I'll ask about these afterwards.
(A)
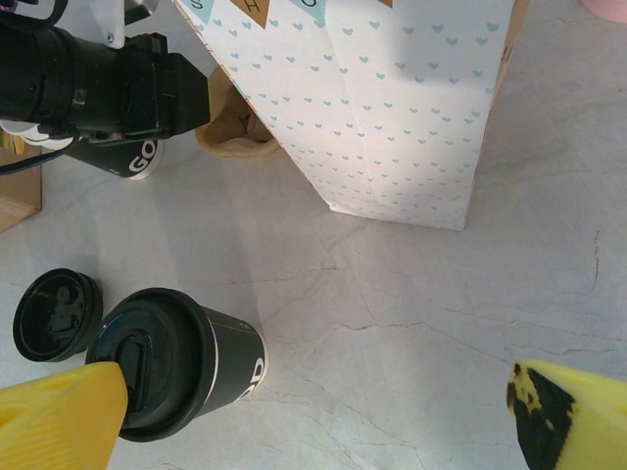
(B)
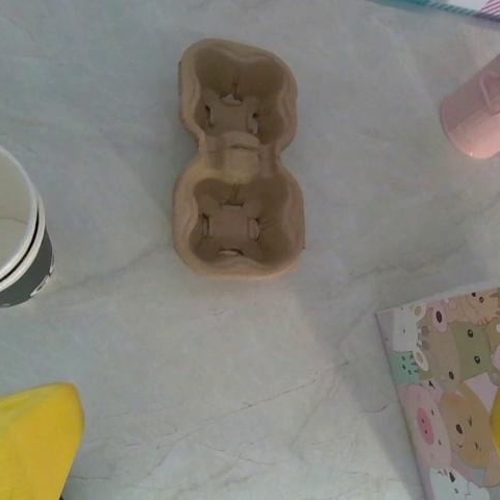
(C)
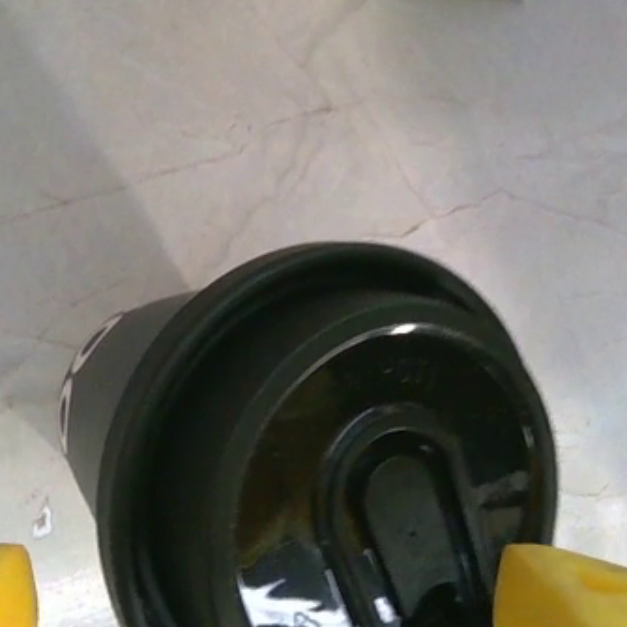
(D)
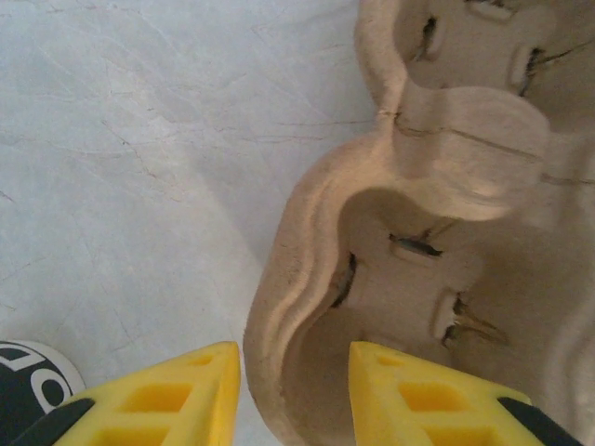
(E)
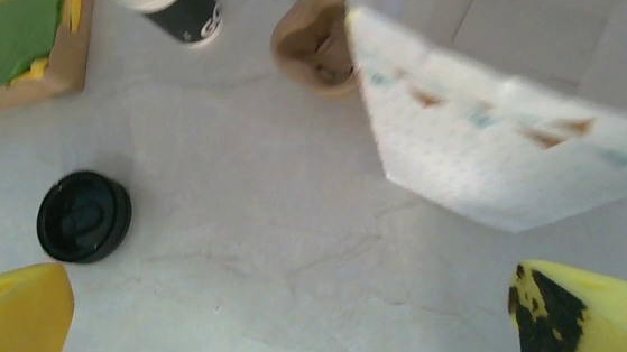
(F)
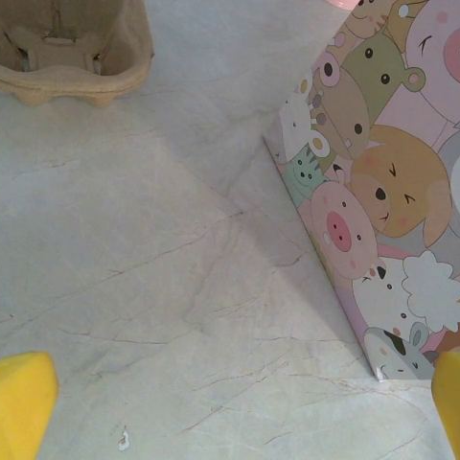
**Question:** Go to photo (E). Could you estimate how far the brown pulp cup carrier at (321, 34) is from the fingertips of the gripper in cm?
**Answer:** 36.8cm.

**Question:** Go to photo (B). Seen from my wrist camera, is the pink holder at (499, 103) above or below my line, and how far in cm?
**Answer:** Up by 2.7cm.

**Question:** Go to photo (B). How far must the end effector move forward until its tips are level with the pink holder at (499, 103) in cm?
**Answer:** 36.8cm.

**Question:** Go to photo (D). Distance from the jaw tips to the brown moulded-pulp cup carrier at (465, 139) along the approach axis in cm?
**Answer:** 3.7cm.

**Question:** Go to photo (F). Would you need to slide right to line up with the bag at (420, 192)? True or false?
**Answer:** True.

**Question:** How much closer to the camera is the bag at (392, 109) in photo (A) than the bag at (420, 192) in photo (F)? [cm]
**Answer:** 3.4cm.

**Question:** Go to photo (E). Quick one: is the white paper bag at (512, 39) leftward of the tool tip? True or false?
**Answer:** False.

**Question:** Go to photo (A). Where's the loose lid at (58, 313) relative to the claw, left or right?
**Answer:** Left.

